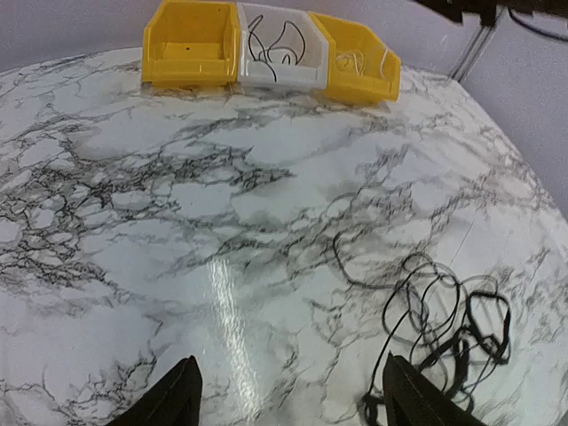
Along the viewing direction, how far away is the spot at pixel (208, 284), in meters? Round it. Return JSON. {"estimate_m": 0.22}
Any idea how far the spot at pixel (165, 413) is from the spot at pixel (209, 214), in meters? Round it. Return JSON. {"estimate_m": 0.21}
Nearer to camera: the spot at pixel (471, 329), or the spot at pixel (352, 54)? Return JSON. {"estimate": "spot at pixel (471, 329)"}
